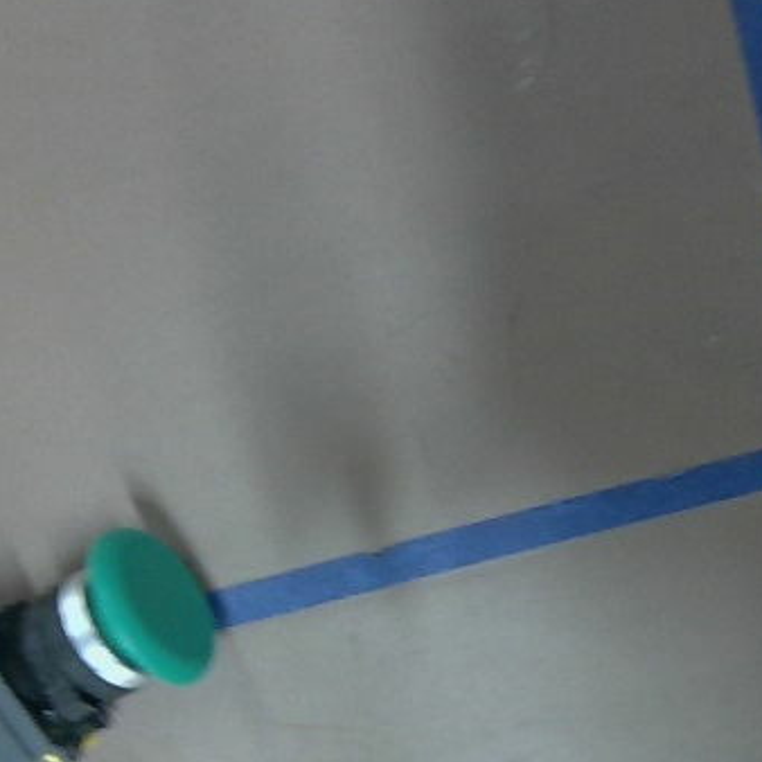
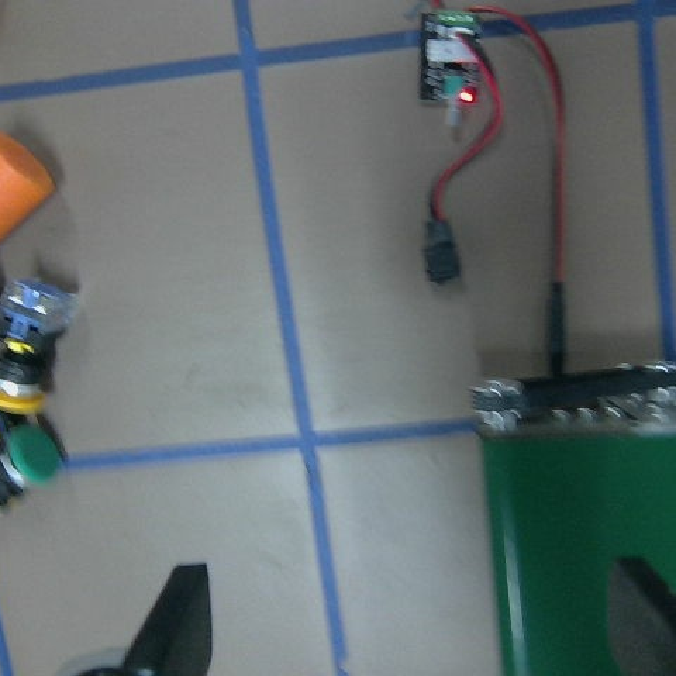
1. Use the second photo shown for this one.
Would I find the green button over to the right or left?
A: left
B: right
A
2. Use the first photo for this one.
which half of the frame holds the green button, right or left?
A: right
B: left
B
